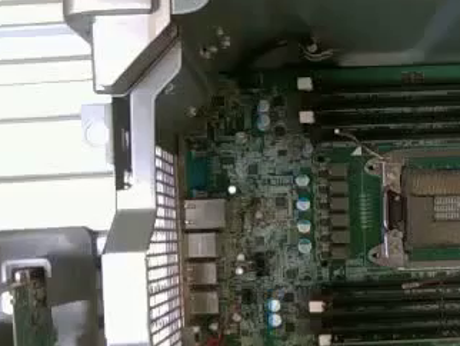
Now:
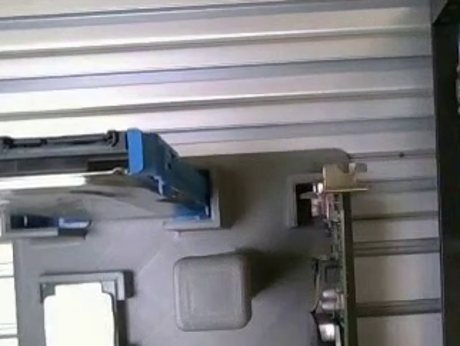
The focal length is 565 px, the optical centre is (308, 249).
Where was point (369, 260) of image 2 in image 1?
hidden
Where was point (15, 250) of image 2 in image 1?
out of view
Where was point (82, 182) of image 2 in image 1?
out of view
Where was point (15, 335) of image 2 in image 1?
out of view
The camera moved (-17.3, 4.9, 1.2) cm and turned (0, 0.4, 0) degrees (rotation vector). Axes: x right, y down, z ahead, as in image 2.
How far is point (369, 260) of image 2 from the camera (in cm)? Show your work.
Same point in image 1: hidden, so can't triangulate
Depth by eye ≈ 36.3 cm
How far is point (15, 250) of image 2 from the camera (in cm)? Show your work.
Same point in image 1: out of view, so can't triangulate
Depth by eye ≈ 35.6 cm
